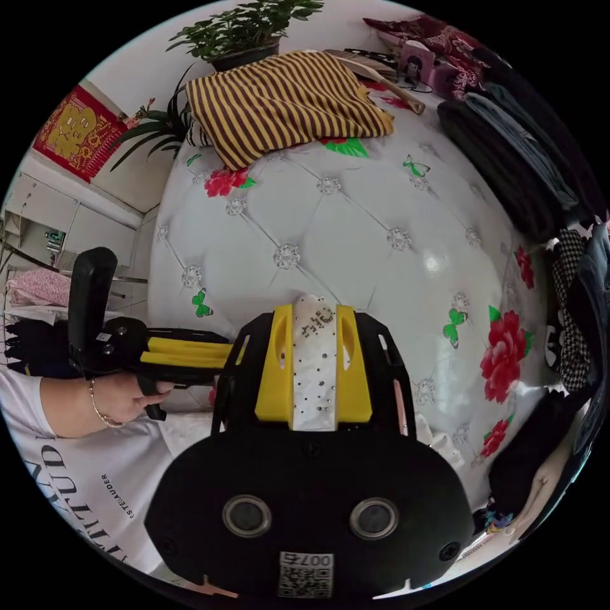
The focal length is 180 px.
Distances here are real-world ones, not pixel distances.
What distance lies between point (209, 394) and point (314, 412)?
0.137 metres

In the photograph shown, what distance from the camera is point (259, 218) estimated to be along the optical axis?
0.218 m

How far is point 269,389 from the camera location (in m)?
0.068

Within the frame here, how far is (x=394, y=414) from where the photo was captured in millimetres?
57

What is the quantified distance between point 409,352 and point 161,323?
340 mm

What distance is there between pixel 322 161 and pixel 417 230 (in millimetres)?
173

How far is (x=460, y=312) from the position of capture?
180 mm

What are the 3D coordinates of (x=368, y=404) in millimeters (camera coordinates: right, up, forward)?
(25, -36, 61)

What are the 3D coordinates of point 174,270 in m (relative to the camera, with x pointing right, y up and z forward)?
(-0.194, 0.061, 0.225)

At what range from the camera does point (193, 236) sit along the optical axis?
22.7 centimetres

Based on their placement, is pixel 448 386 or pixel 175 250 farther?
pixel 175 250

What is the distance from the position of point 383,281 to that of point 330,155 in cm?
21.6

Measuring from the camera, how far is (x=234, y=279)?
21.4 cm

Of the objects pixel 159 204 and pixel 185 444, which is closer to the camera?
pixel 185 444

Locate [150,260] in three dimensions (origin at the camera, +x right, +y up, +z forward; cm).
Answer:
(-26.6, 8.6, 23.6)

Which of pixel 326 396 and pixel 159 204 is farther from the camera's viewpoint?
pixel 159 204

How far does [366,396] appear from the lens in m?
0.064

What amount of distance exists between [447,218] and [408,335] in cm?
18.5

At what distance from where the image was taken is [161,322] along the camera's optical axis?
0.220 m

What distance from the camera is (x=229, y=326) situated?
8.24 inches

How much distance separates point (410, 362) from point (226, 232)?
11.35 inches
